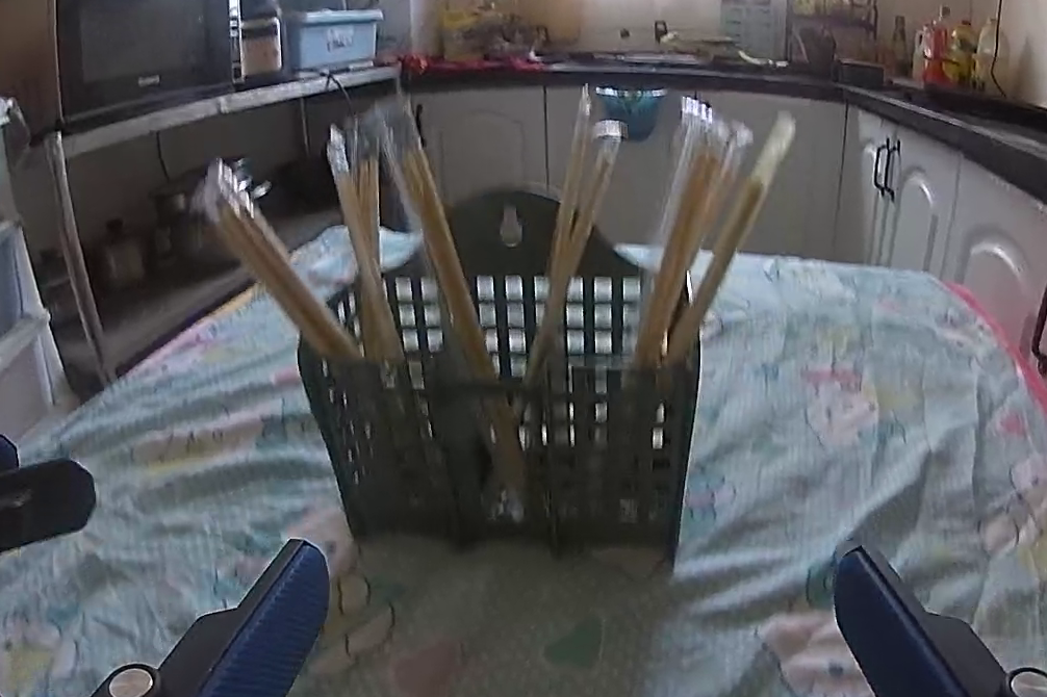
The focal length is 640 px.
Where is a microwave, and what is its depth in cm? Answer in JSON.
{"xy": [86, 42], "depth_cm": 67.1}
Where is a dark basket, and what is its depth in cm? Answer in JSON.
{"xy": [601, 427], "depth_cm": 27.8}
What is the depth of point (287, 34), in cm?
122.8
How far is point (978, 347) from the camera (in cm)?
48.6
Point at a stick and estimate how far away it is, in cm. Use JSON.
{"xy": [751, 197], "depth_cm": 21.6}
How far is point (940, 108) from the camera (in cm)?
95.7
